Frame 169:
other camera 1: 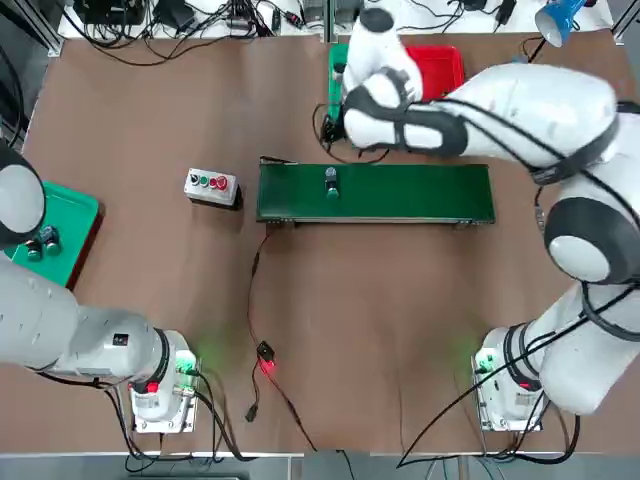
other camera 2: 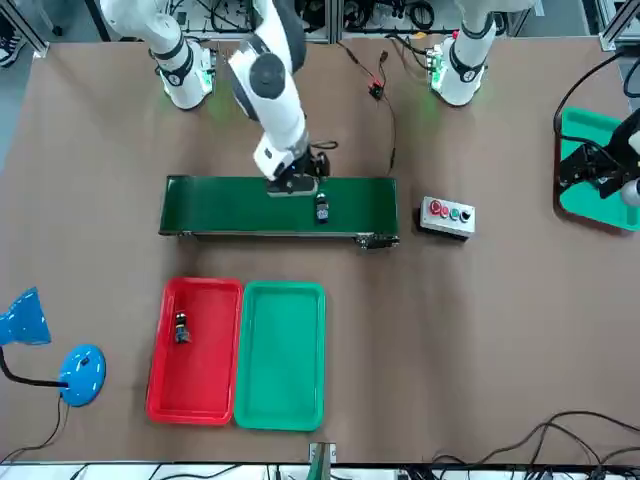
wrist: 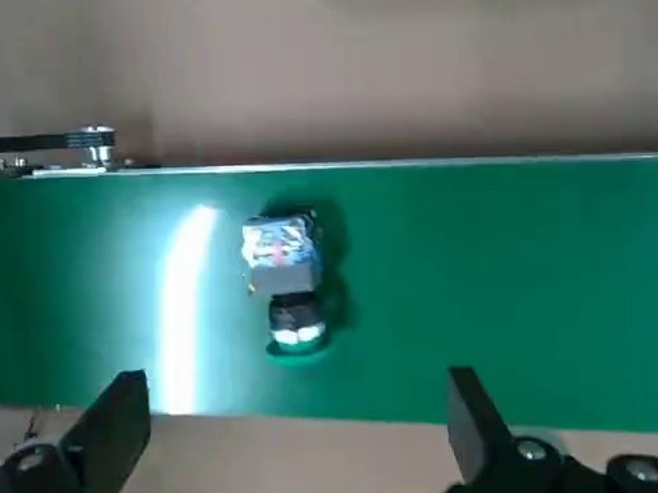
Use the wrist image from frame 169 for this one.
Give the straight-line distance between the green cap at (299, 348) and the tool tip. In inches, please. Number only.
5.0

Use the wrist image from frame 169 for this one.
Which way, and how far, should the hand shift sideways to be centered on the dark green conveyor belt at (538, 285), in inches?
right by 4.7

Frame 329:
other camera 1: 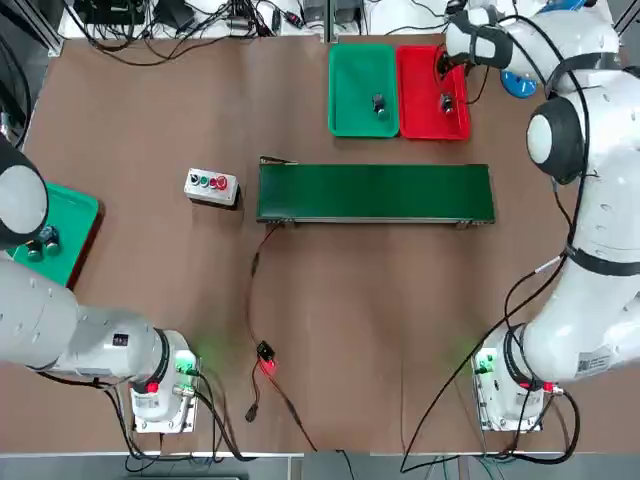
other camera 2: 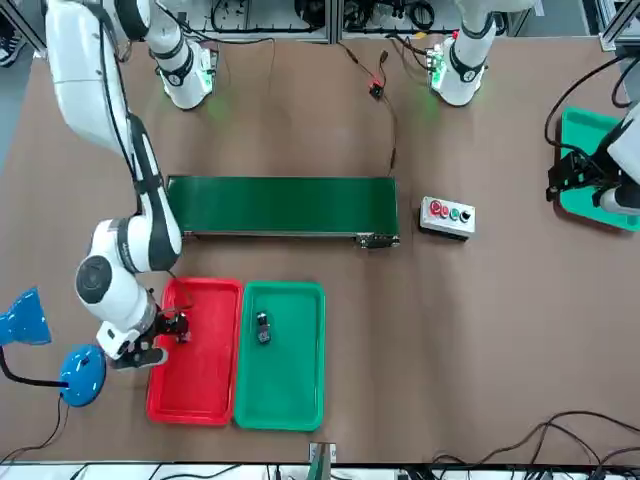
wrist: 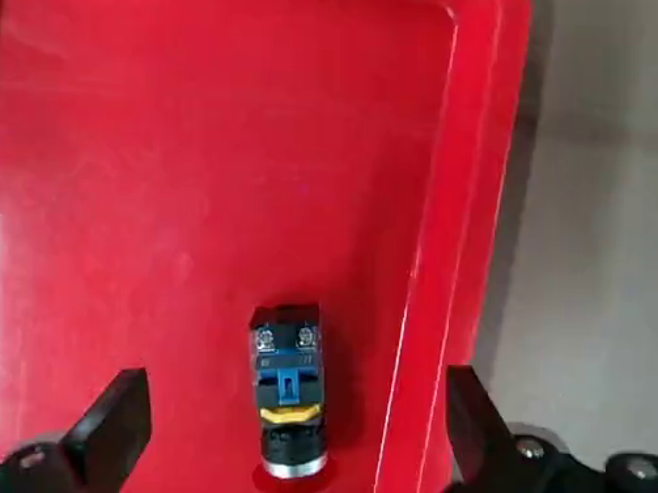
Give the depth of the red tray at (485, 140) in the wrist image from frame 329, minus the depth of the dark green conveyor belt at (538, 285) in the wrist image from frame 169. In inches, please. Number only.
-2.2

